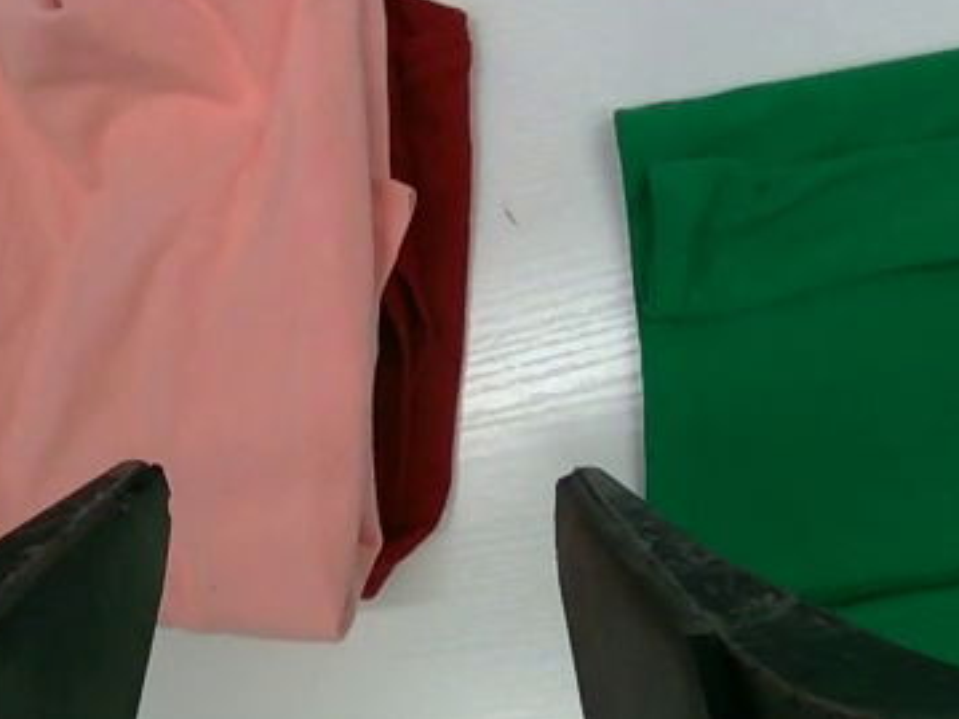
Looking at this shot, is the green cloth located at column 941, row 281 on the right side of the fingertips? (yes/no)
yes
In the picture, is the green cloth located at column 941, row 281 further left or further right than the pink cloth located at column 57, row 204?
right
